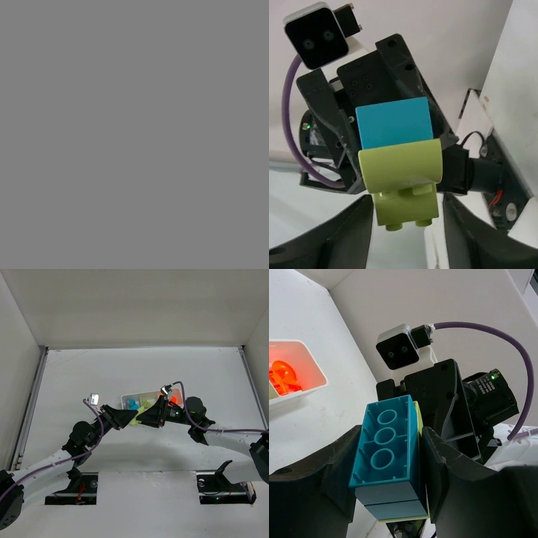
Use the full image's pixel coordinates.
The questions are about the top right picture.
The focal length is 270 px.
What's the depth of the yellow-green lego @ <404, 176> in this frame? Use centimetres. A rough figure will do.
~12 cm
